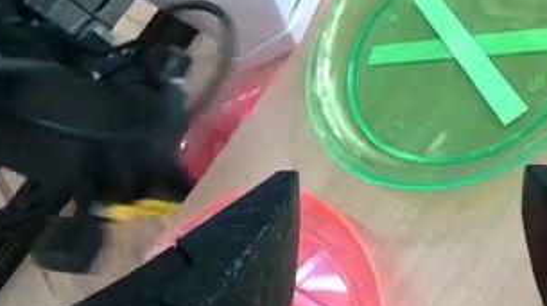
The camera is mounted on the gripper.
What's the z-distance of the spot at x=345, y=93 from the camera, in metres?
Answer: 0.300 metres
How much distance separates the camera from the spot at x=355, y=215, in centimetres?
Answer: 26.8 centimetres
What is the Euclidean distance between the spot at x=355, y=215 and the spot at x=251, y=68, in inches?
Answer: 13.8 inches
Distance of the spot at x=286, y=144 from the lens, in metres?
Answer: 0.316 metres
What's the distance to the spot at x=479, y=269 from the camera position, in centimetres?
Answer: 22.2 centimetres
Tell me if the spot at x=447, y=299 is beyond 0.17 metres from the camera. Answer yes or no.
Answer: yes
